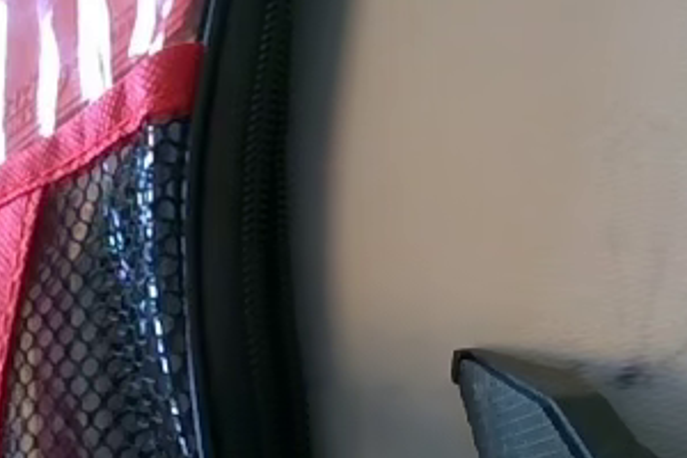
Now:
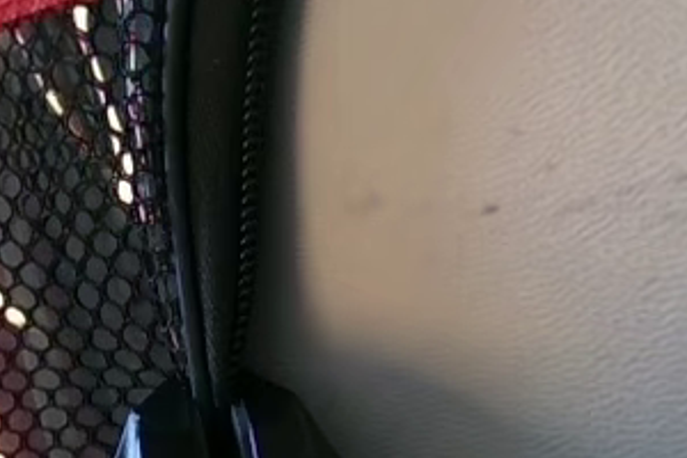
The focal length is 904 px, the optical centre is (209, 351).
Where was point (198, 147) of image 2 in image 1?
moved
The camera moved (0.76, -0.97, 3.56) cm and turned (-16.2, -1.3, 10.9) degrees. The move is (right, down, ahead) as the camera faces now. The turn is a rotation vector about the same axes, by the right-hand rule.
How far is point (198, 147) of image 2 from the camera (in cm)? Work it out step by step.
In image 1: it moved, so can't triangulate
Depth: about 11.1 cm
